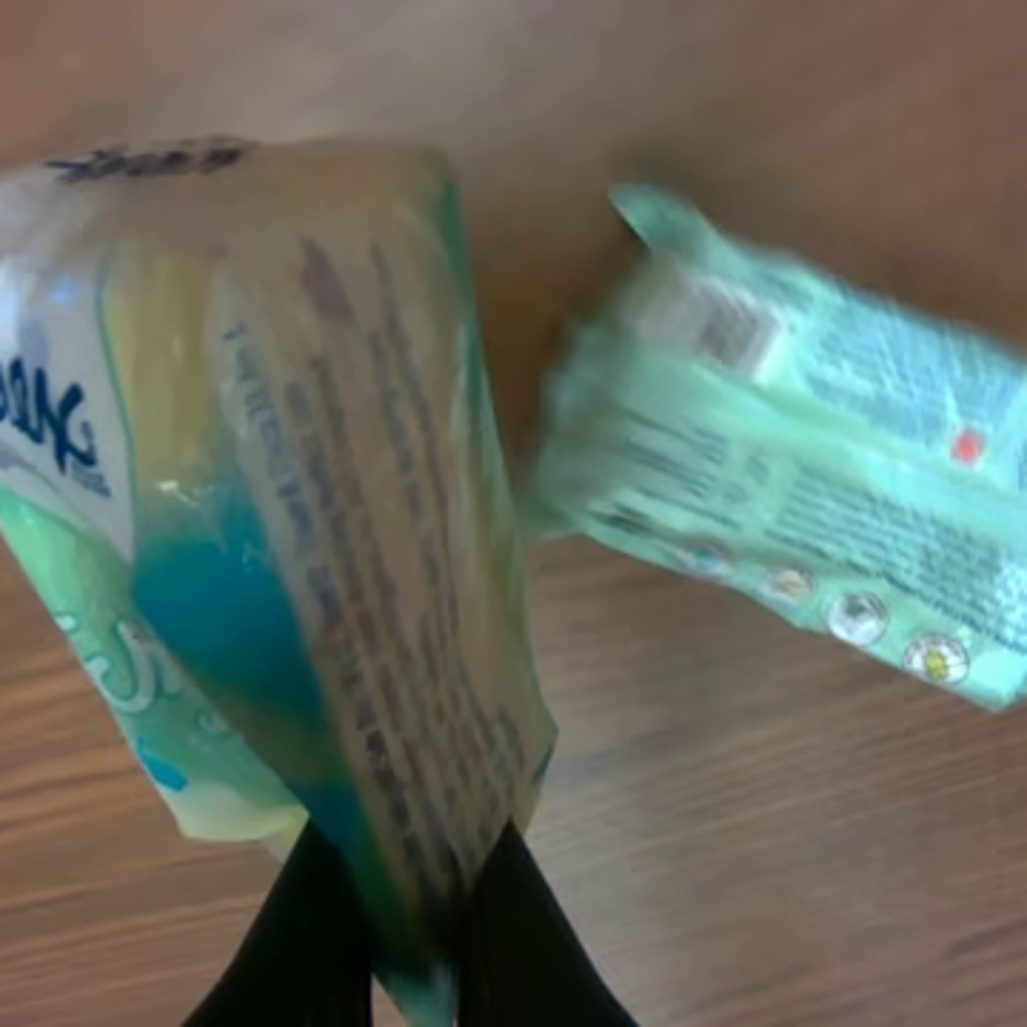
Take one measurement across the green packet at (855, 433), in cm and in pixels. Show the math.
Physical size ≈ 6.6 cm
Opposite edges: (781, 613), (906, 313)
Size in the image = √((906 - 781)² + (613 - 313)²) = 325 px
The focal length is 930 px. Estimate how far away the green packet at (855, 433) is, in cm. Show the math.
Depth = focal length · physical size / size in the image = 930 · 6.6 / 325 = 18.9 cm
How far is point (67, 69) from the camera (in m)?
0.20
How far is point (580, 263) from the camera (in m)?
0.20
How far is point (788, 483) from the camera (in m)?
0.19
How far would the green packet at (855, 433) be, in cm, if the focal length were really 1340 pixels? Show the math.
Depth = focal length · physical size / size in the image = 1340 · 6.6 / 325 = 27.2 cm
